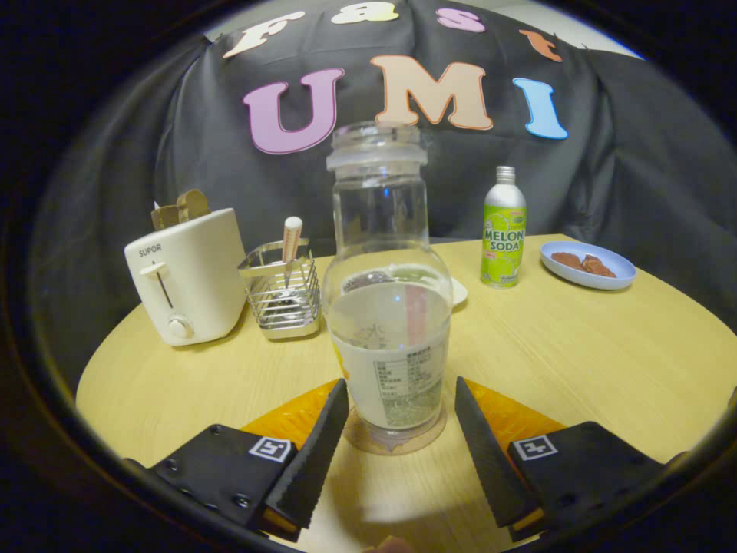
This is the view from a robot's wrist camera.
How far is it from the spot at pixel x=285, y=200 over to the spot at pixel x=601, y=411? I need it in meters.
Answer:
The estimated distance from the spot at pixel x=601, y=411 to the spot at pixel x=285, y=200 is 0.779 m.
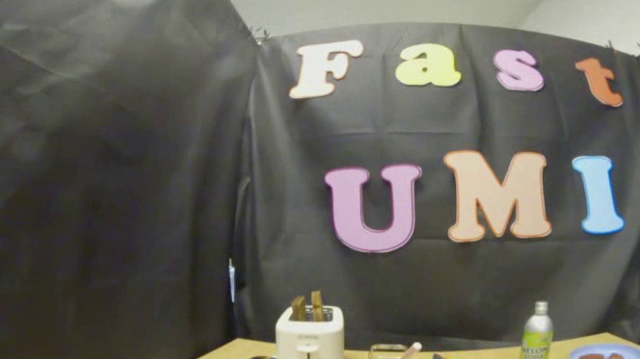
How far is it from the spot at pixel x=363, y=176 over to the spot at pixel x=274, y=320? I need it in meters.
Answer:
The estimated distance from the spot at pixel x=274, y=320 to the spot at pixel x=363, y=176 is 0.630 m.
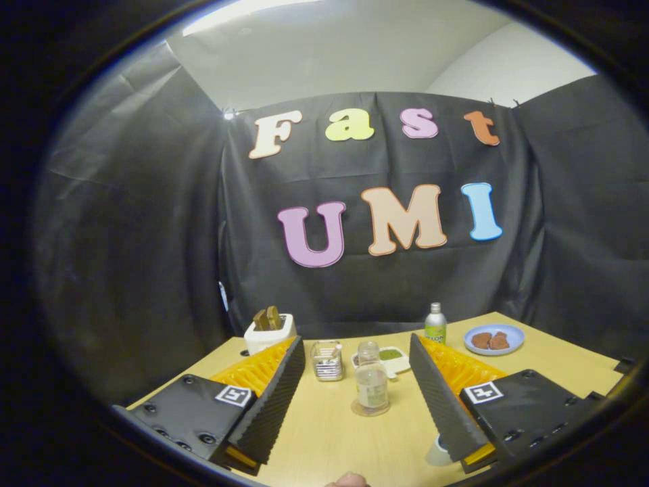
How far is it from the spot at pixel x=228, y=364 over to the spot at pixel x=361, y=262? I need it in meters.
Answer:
The estimated distance from the spot at pixel x=361, y=262 to the spot at pixel x=228, y=364 is 0.698 m.
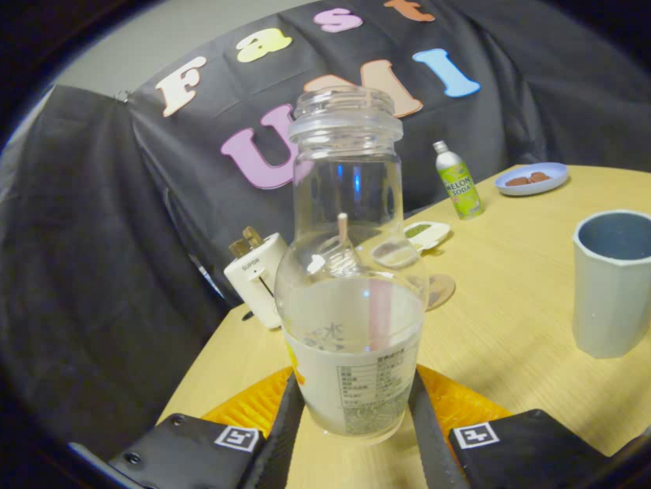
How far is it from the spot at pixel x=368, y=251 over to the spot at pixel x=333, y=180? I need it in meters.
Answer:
The estimated distance from the spot at pixel x=333, y=180 to the spot at pixel x=368, y=251 is 0.030 m.
